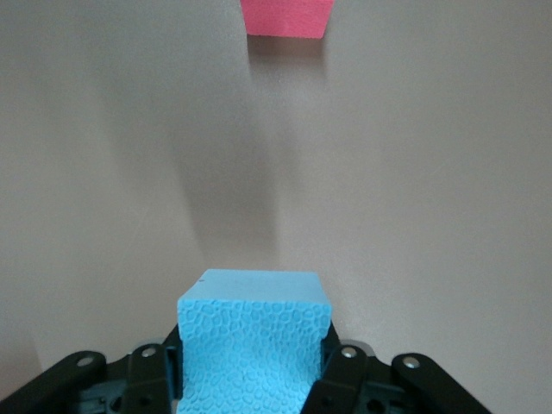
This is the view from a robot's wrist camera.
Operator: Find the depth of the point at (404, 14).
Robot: about 26.1 cm
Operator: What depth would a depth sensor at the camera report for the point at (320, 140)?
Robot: about 27.1 cm
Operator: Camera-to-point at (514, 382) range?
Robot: about 29.0 cm
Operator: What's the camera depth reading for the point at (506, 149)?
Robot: about 27.0 cm
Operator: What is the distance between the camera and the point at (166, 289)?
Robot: about 28.4 cm
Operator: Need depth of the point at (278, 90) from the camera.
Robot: about 26.7 cm
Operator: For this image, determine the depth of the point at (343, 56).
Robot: about 26.4 cm
